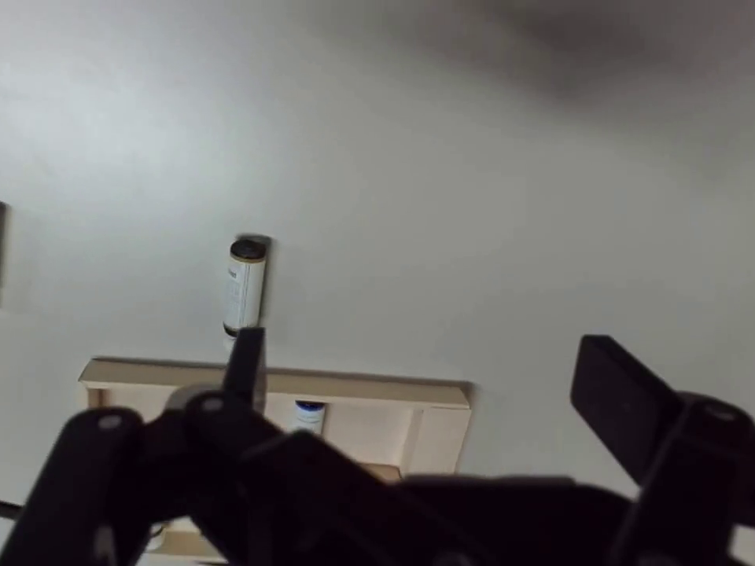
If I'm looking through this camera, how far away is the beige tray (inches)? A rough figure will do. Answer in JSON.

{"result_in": 18}

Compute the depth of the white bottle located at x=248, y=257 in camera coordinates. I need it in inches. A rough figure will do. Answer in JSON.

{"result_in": 15}

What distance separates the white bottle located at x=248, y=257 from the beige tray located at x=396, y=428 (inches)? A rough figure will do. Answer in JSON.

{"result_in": 8}

